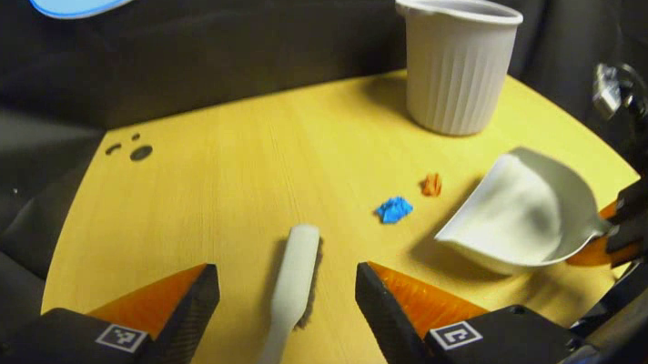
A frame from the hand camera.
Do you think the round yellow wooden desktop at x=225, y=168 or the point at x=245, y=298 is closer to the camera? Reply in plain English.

That would be the point at x=245, y=298.

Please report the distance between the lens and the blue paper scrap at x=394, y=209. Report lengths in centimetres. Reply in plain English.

About 41.6 cm.

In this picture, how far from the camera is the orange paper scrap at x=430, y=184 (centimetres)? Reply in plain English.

It's roughly 45.2 cm from the lens.

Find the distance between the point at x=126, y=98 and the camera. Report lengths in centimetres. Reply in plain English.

Maybe 49.8 cm.

